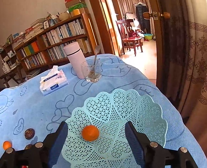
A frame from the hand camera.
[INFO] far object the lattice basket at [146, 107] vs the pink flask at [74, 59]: The pink flask
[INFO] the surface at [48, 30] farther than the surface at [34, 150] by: 121 cm
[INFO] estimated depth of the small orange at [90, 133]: 21 cm
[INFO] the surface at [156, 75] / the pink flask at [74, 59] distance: 60 cm
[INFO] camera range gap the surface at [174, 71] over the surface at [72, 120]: 68 cm
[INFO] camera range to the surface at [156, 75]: 74 cm
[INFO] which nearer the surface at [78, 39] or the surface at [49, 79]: The surface at [49, 79]
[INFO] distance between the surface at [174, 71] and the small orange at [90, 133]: 104 cm
